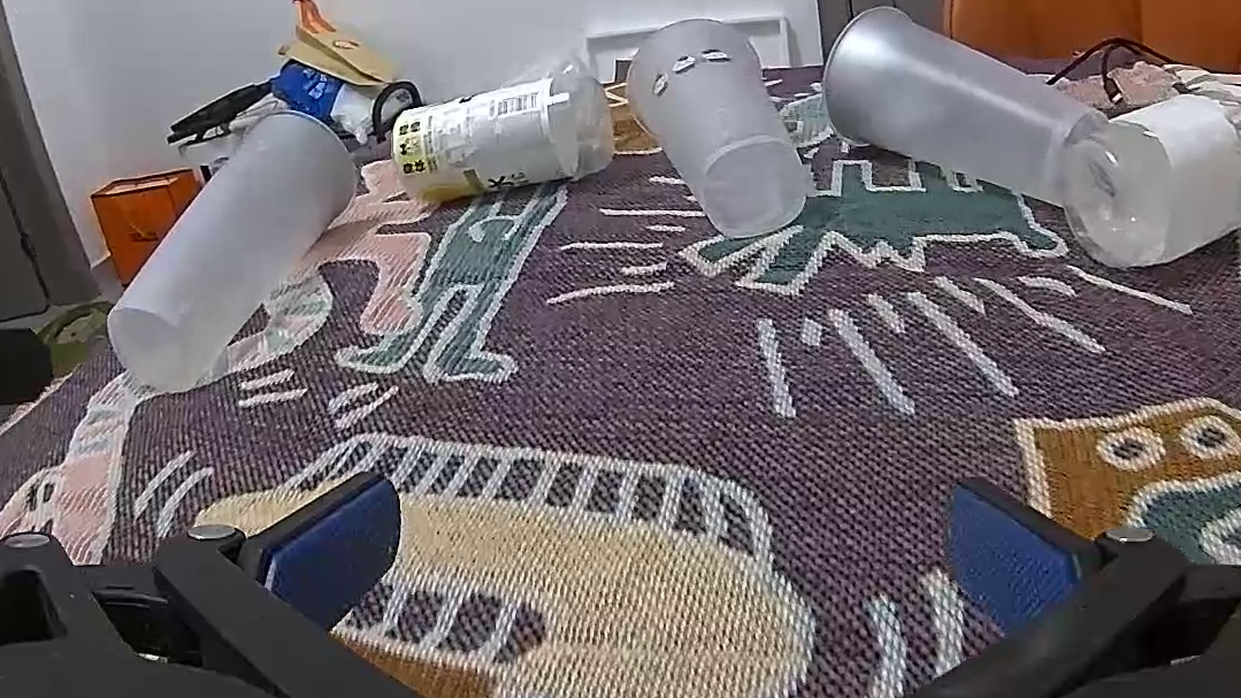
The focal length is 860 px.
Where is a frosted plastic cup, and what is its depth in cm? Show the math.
Pixel: (694, 78)
Opposite edges: (666, 154), (773, 104)
Size in pixels = sqrt((773 - 666)^2 + (154 - 104)^2) = 118 px
True size: about 6.3 cm
Depth = focal length * true size / size in pixels = 860 * 6.3 / 118 = 45.9 cm
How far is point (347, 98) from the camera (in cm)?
187.8
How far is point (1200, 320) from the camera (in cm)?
29.6
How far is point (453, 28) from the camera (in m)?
1.96
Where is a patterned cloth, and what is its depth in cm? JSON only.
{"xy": [674, 458], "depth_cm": 28.1}
